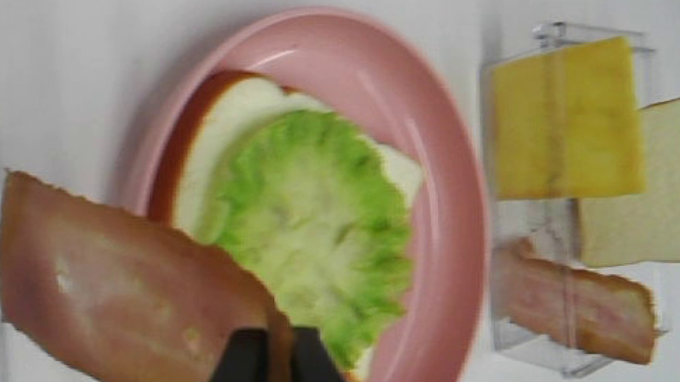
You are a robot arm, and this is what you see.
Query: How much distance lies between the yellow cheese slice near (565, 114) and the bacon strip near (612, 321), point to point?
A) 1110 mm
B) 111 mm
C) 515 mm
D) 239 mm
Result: B)
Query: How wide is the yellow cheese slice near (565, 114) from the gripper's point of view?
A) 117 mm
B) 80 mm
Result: B)
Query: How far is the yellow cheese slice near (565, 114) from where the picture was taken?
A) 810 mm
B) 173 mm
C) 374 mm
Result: C)
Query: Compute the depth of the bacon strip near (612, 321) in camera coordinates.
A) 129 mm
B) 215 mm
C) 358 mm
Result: C)
